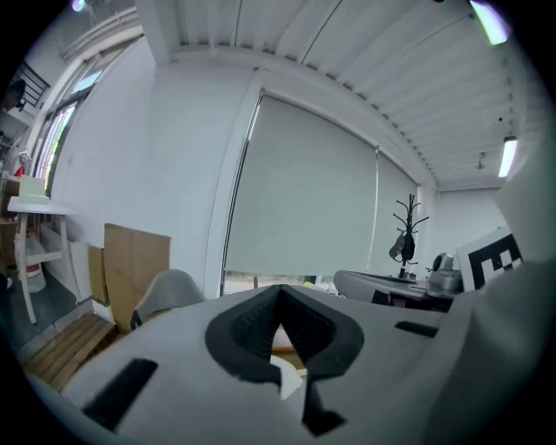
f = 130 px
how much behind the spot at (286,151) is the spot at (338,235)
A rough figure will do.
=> 20 cm behind.
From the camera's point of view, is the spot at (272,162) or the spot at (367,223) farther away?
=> the spot at (367,223)
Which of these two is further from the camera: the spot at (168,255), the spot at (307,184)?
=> Farther: the spot at (307,184)
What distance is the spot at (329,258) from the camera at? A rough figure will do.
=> It's 134 cm away.
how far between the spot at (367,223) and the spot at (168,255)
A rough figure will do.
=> Best guess: 208 cm.
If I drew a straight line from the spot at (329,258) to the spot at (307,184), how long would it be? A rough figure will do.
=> They're about 81 cm apart.
